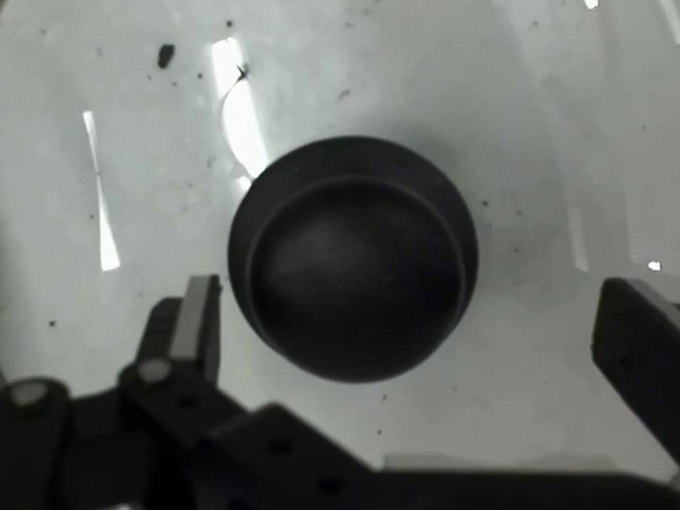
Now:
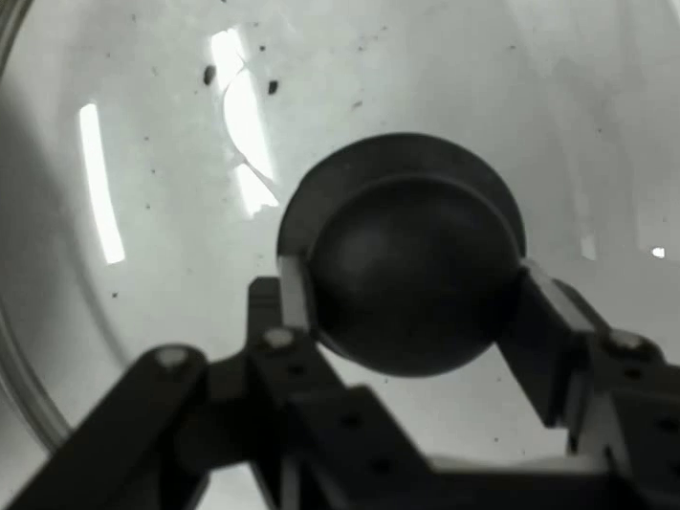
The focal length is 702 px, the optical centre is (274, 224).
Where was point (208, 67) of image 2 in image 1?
[164, 46]
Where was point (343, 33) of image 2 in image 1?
[328, 4]
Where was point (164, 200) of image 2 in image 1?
[111, 208]
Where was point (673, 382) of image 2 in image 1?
on the gripper
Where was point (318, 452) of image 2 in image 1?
on the gripper
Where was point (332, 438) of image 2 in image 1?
on the gripper
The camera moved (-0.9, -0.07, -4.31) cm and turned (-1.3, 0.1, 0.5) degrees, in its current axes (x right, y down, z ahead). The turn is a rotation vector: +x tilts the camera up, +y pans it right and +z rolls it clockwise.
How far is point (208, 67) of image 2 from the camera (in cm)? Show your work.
Same point in image 1: (164, 46)
Lens distortion: small
With the camera's turn undone = (164, 46) rotated by (1.3, -0.1, -0.5) degrees = (160, 30)
Parallax in x = 160 - 208 = -48 px
Pixels from centre = 160 - 274 = -114 px
Depth = (focal length · move right - pixels from centre · move ahead) / parallax = (702 · (-0.9) - (-114) · (-4.31)) / (-48) = (-631.8 - 491.34) / (-48) = -1123.14 / (-48) = 23.4 cm
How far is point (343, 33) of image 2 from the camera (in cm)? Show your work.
Same point in image 1: (328, 4)
Lens distortion: small
With the camera's turn undone = (328, 4) rotated by (1.3, -0.1, -0.5) degrees = (325, -14)
Parallax in y = -14 - 33 = -47 px
Pixels from centre = -14 - 224 = -238 px
Depth = (focal length · move down - pixels from centre · move ahead) / parallax = (702 · (-0.07) - (-238) · (-4.31)) / (-47) = (-49.14 - 1025.78) / (-47) = -1074.92 / (-47) = 22.9 cm
